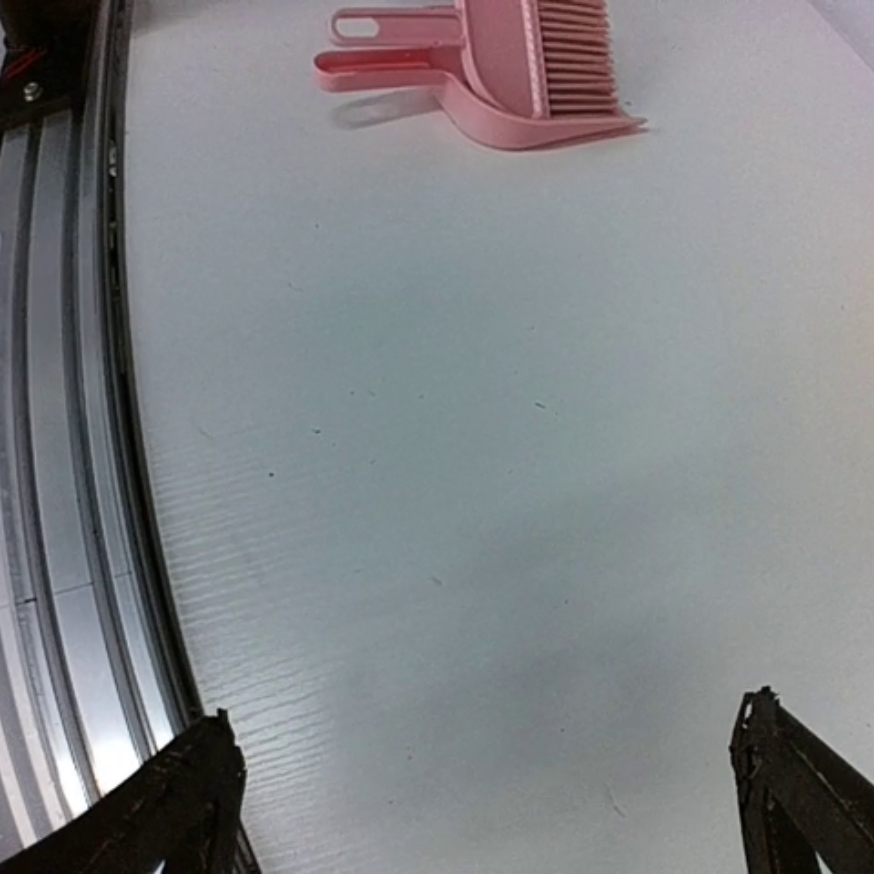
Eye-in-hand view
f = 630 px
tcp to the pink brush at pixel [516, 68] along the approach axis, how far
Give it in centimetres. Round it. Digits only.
33

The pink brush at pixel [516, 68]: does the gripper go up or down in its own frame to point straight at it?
up

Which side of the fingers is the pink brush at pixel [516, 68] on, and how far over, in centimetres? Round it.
right 2

